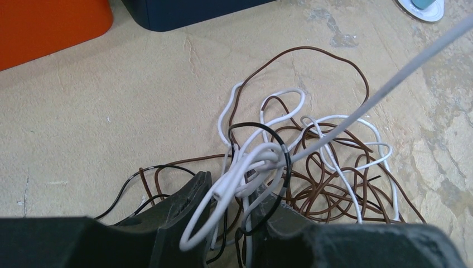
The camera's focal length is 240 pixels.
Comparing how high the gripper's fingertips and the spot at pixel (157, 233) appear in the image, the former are higher.
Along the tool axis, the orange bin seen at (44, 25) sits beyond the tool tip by 71mm.
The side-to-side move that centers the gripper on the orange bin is 115mm to the left.
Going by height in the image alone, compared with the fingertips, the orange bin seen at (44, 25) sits higher.
